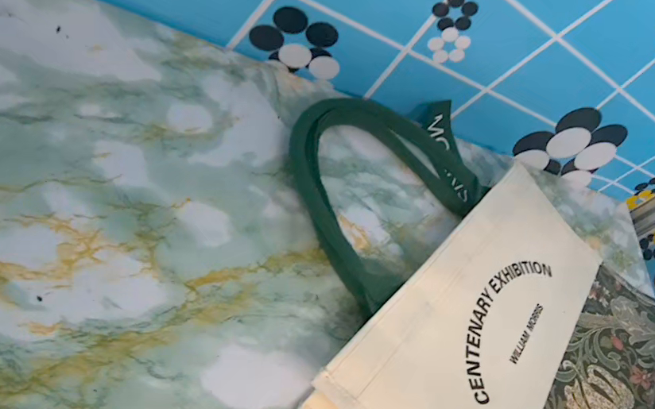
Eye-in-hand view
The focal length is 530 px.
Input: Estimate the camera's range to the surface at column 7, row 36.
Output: Approximately 15.5 inches.
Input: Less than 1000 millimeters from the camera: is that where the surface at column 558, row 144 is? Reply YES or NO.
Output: YES
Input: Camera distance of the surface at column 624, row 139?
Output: Around 23.6 inches.
